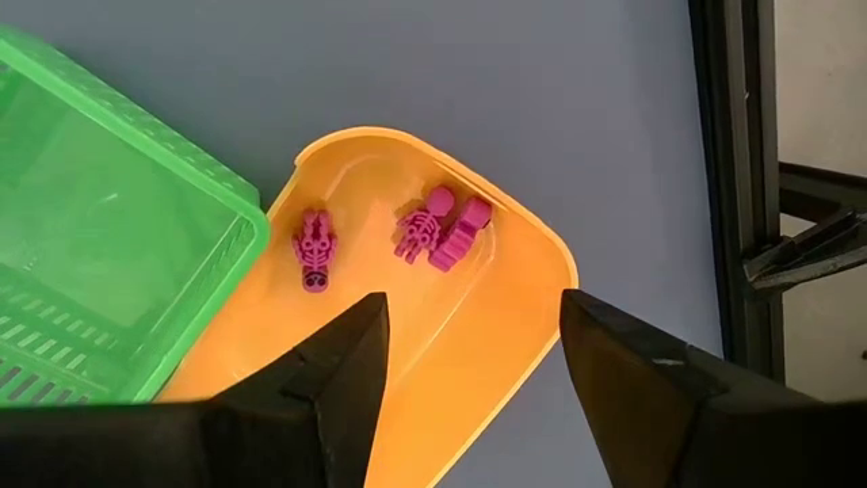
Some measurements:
What planar nudge makes the fingers point straight at the green tray at (133, 222)? 132 mm left; 0 mm up
How far does the hand need to go straight ahead to be even with the orange tray at (474, 313)? about 77 mm
How far must I translate sideways so my jaws align with the orange tray at (474, 313)? 9 mm right
How far ahead of the fingertips is the green tray at (133, 222), measured along the gripper's pointing direction? about 74 mm
